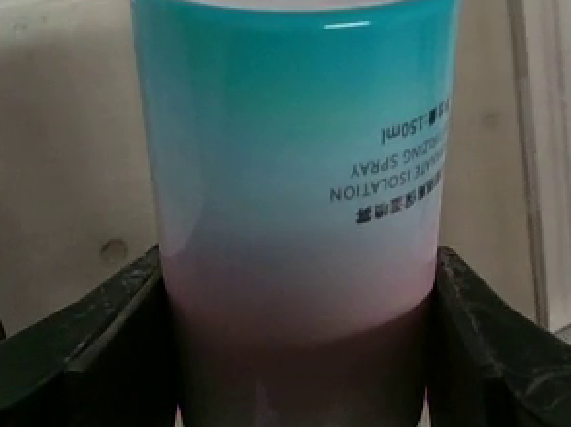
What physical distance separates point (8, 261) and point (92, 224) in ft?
0.085

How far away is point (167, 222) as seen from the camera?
0.111 metres

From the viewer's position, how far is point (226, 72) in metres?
0.090

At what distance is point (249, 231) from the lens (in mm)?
101

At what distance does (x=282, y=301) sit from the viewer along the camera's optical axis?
106mm

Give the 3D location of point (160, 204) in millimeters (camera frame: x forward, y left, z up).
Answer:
(113, 18, 1)

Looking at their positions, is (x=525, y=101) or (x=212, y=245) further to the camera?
(x=525, y=101)

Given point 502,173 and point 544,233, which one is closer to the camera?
point 502,173

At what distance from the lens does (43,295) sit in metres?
0.236

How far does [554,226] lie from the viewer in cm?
33.2

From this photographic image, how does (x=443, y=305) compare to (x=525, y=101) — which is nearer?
(x=443, y=305)

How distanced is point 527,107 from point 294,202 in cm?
23.8

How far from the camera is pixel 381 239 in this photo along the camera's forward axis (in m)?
0.104

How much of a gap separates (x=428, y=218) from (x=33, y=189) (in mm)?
150

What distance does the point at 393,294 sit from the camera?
11.0 cm

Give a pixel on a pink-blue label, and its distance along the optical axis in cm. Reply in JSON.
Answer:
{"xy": [300, 189], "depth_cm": 9.7}

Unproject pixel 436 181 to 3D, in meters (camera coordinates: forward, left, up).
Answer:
(0.109, -0.022, 0.005)
